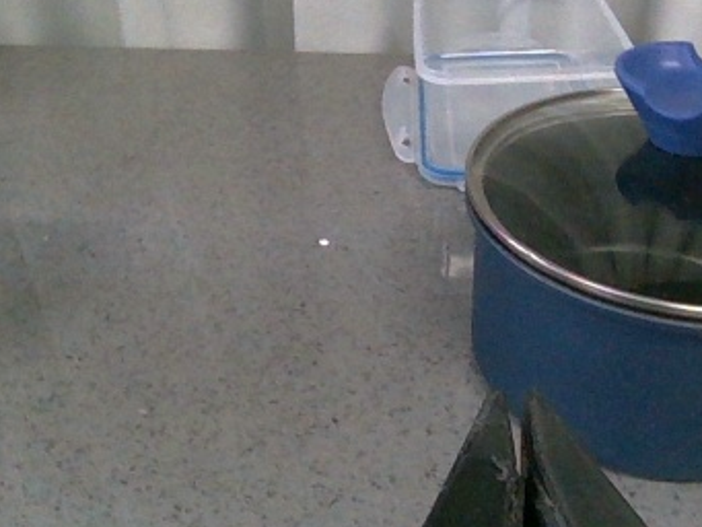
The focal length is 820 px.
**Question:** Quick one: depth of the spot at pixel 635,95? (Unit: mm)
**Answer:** 293 millimeters

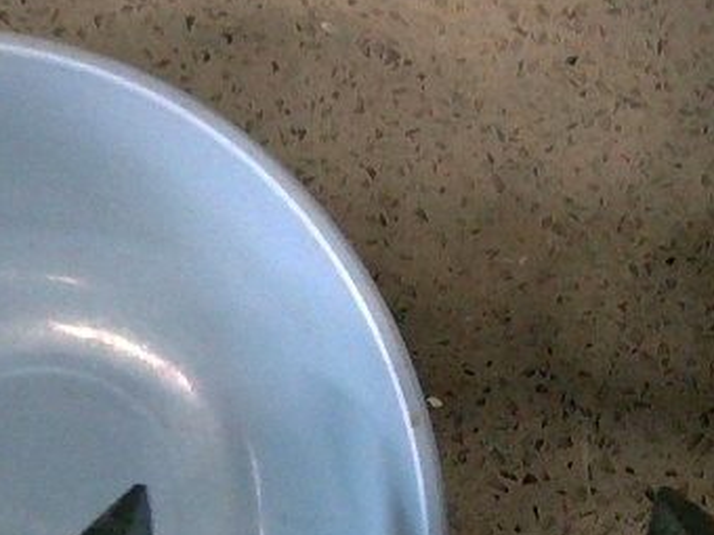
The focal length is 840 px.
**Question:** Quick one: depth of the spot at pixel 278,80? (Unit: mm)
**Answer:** 166 millimeters

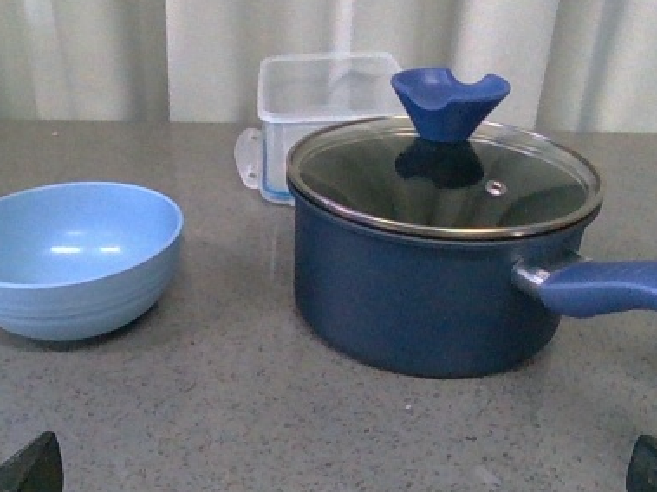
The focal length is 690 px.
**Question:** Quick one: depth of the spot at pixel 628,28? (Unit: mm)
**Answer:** 735 millimeters

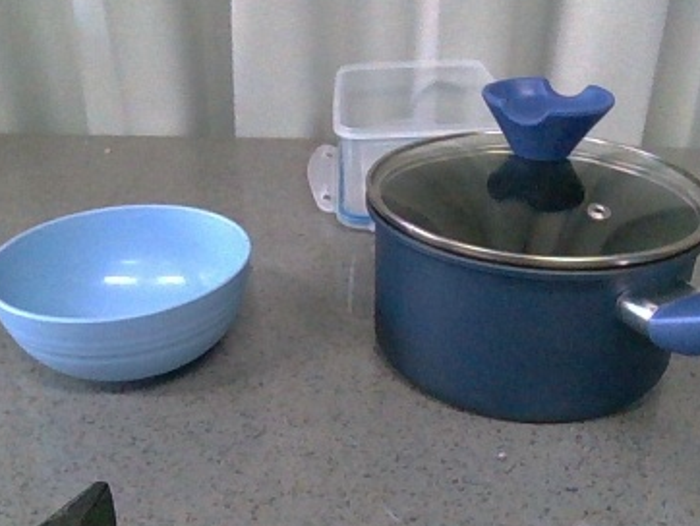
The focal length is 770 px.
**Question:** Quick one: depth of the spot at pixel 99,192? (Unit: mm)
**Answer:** 640 millimeters

